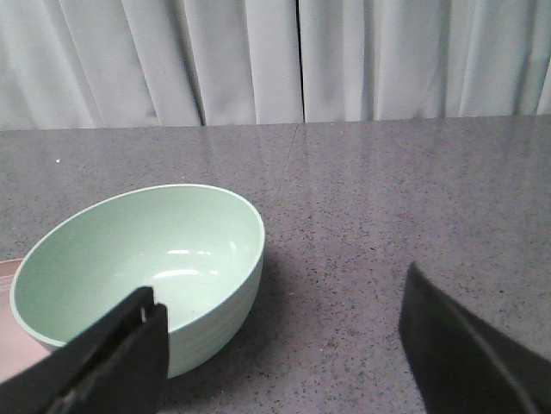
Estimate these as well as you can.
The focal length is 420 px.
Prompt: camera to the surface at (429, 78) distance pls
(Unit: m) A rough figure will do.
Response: It's about 0.71 m away.

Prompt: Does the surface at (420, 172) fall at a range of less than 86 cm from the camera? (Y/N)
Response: Y

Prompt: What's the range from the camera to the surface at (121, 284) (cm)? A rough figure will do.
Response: Depth: 42 cm.

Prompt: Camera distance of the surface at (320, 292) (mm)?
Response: That's 419 mm.

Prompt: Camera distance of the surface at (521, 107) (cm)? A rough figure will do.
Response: Its depth is about 71 cm.

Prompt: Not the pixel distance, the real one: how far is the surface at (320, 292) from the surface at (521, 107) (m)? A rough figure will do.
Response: It's about 0.53 m.

